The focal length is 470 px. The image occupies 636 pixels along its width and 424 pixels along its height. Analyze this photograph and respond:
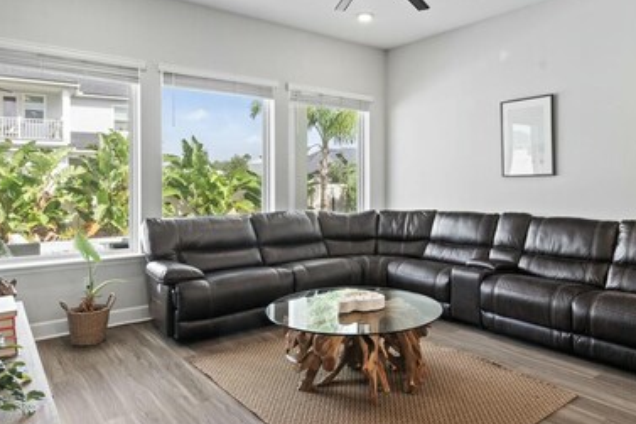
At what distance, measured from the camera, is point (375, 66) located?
6.04 metres

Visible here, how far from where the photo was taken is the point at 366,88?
5.98 meters

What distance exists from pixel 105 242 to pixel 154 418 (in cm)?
223

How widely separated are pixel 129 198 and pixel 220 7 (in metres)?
2.05

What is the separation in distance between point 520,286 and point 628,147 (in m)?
1.53

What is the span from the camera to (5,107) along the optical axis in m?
4.04

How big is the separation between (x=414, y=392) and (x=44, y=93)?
373cm

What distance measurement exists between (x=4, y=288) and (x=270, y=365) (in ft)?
5.74

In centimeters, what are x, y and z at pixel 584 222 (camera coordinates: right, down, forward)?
(226, 9, 375)

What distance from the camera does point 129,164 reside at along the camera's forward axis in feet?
15.0

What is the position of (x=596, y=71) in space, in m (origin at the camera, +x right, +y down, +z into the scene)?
(2.47, -1.24, 3.86)

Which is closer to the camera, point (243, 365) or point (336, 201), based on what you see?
point (243, 365)

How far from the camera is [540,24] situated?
4270mm

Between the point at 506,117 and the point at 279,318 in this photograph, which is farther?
the point at 506,117

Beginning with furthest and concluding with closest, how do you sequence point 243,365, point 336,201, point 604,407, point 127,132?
point 336,201 > point 127,132 > point 243,365 > point 604,407

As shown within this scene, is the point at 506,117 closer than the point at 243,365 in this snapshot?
No

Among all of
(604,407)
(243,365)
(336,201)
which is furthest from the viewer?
(336,201)

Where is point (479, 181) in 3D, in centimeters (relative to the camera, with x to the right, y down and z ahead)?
(180, -34, 502)

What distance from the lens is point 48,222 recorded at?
14.0 ft

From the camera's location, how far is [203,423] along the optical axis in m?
2.64

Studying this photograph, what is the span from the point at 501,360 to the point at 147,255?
3.04m

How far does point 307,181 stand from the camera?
5.66m

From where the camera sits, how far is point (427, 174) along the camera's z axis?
5667mm
